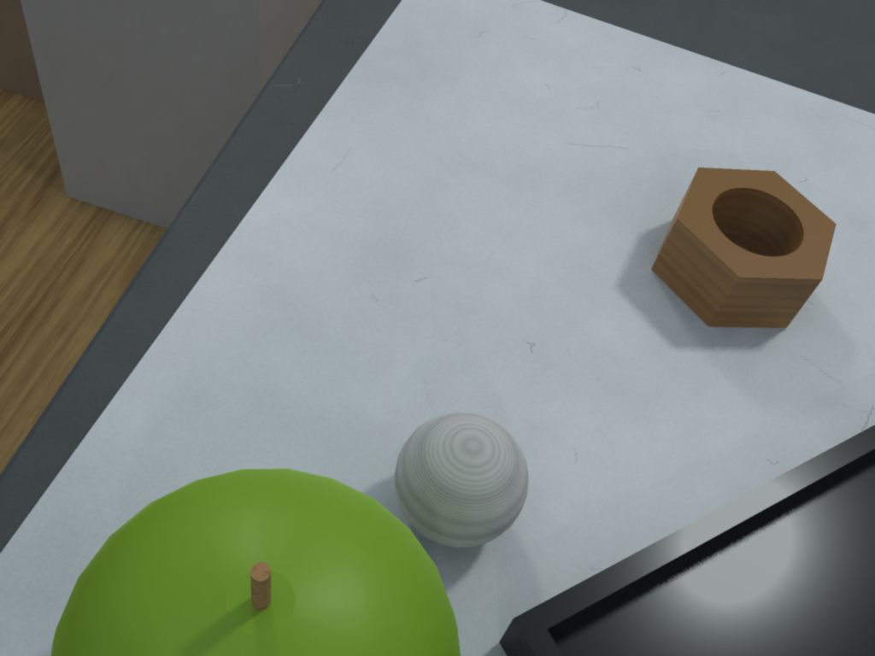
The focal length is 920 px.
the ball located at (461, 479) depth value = 174 mm
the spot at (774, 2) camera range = 348 mm
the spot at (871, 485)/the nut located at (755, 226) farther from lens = the nut located at (755, 226)
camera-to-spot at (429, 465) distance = 177 mm
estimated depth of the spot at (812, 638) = 189 mm
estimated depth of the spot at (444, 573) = 189 mm
